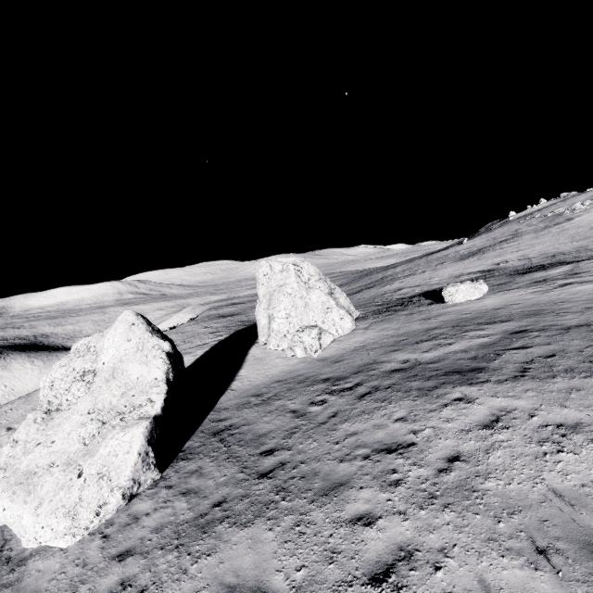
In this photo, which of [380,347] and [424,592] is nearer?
[424,592]

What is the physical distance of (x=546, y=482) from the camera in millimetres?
5371

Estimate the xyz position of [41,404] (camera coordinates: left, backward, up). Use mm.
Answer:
(9961, -11570, -4212)

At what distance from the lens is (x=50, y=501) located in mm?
8422

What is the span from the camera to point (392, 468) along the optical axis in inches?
267

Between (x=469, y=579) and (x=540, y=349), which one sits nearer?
(x=469, y=579)

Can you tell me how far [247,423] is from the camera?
1164cm

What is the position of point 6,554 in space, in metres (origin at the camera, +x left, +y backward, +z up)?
(8.73, -8.91, -7.76)

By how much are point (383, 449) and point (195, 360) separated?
21094 millimetres

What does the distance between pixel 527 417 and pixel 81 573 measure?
1105cm

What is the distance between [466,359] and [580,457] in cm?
521

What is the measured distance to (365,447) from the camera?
7785 millimetres

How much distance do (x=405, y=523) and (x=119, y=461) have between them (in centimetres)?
826

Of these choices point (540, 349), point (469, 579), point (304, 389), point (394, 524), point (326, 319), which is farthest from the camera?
point (326, 319)

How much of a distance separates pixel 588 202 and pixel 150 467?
203 ft

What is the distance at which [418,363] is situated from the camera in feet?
38.3

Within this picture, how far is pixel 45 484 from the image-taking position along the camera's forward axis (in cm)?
877

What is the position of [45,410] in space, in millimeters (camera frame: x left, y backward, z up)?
(9477, -11211, -4327)

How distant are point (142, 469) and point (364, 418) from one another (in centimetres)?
715

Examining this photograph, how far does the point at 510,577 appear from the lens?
4.19 meters

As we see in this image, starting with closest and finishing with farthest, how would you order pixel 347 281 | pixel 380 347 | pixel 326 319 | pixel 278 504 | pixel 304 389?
pixel 278 504 < pixel 304 389 < pixel 380 347 < pixel 326 319 < pixel 347 281

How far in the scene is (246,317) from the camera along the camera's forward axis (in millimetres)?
43812

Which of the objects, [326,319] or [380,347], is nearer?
[380,347]
